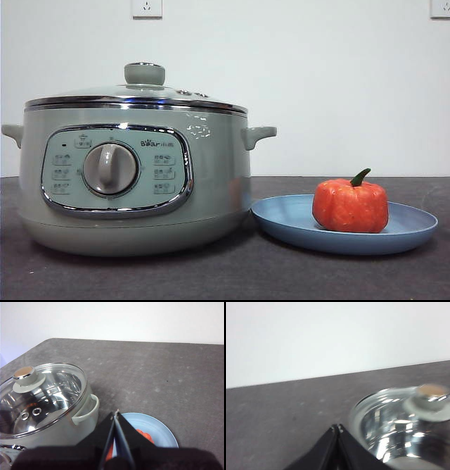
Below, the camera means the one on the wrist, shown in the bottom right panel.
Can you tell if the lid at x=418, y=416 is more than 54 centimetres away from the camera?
no
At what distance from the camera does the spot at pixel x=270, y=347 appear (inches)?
approx. 29.6 inches
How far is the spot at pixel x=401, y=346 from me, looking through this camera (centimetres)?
approx. 87.4 centimetres
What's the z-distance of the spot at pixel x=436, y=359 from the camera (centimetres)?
approx. 94.5 centimetres
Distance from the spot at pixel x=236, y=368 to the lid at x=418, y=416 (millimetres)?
approx. 666 millimetres
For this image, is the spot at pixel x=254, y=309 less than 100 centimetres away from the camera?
yes
